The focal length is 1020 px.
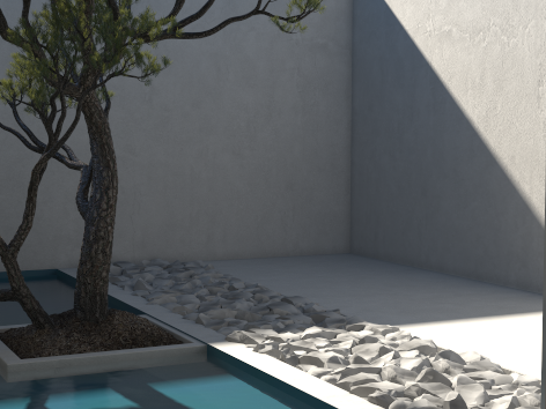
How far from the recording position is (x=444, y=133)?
8092 millimetres

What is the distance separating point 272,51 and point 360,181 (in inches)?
56.2

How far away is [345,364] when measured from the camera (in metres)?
4.86

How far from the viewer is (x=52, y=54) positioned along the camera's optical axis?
15.9 feet

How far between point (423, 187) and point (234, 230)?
69.1 inches

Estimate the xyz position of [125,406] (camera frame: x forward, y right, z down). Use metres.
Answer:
(4.37, -0.61, 0.85)

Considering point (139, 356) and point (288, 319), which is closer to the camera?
point (139, 356)

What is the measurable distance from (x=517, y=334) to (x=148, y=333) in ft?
6.63

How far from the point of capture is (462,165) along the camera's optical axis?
25.9 ft

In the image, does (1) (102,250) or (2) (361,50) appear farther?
(2) (361,50)

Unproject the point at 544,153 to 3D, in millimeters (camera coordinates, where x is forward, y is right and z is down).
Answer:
(6995, 1888, -358)

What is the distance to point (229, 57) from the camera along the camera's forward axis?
29.3 feet

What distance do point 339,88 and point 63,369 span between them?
4.99 m

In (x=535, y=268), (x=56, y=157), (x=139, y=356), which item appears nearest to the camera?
(x=139, y=356)

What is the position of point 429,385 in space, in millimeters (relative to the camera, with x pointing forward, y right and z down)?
(4304, 664, 768)

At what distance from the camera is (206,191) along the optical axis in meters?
8.92

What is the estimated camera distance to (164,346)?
17.7 feet

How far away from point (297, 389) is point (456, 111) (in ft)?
13.3

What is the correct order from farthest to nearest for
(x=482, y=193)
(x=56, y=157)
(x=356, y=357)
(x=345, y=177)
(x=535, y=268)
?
(x=345, y=177), (x=482, y=193), (x=535, y=268), (x=56, y=157), (x=356, y=357)

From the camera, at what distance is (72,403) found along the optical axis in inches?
174

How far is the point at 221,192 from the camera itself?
898cm

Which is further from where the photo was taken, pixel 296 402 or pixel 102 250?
pixel 102 250

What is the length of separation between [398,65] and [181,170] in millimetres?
2063
